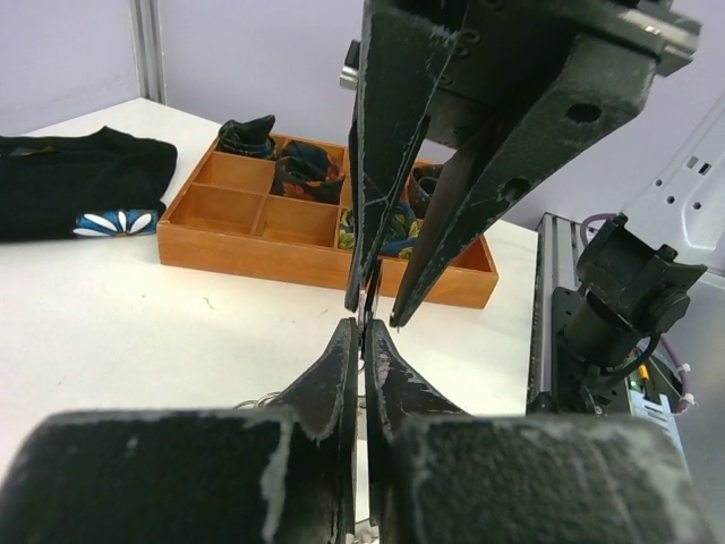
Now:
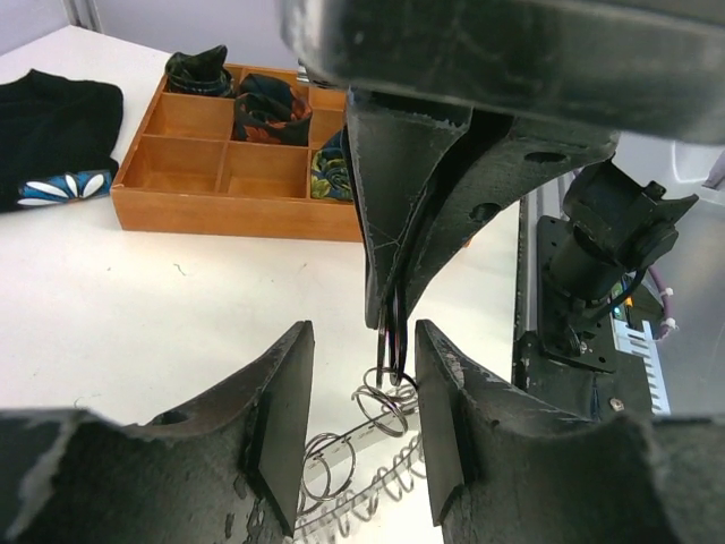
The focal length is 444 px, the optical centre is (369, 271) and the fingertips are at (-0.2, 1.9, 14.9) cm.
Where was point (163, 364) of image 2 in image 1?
[181, 385]
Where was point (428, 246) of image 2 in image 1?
[456, 223]
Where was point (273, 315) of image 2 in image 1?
[291, 352]
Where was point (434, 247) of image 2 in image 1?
[461, 224]
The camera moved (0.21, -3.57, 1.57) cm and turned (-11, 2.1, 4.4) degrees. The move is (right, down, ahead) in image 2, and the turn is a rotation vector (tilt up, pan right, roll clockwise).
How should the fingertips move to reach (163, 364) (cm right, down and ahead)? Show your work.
In image 1: (181, 385)
Lens distortion: small
With the camera's turn undone = (181, 385) rotated by (11, -2.1, -4.4) degrees = (174, 313)
Parallax in y = 313 − 364 = -51 px
Pixels from centre = 313 − 271 = 42 px
Depth = (focal length × move down − pixels from centre × move ahead) / parallax = (444 × (-3.57) − 42 × 1.57) / (-51) = (-1585.08 − 65.94) / (-51) = -1651.02 / (-51) = 32.4 cm
Right of the camera ≈ -15.2 cm
Down from the camera ≈ 6.9 cm
Offset = (right, down, depth) − fingertips = (-15.2, 6.9, 32.4) − (-0.2, 1.9, 14.9) = (-15.0, 5.0, 17.5) cm
Between the fingers? no
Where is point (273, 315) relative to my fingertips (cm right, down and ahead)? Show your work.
In image 1: (291, 352)
Lens distortion: small
With the camera's turn undone = (291, 352) rotated by (11, -2.1, -4.4) degrees = (279, 272)
Parallax in y = 272 − 315 = -43 px
Pixels from centre = 272 − 271 = 1 px
Depth = (focal length × move down − pixels from centre × move ahead) / parallax = (444 × (-3.57) − 1 × 1.57) / (-43) = (-1585.08 − 1.57) / (-43) = -1586.65 / (-43) = 36.9 cm
Right of the camera = (x − centre x) × depth / focal length = (273 − 369) × 36.9 / 444 = -8.0 cm
Down from the camera = (y − centre y) × depth / focal length = (315 − 271) × 36.9 / 444 = 3.7 cm
Offset = (right, down, depth) − fingertips = (-8.0, 3.7, 36.9) − (-0.2, 1.9, 14.9) = (-7.8, 1.8, 22.0) cm
Between the fingers? no
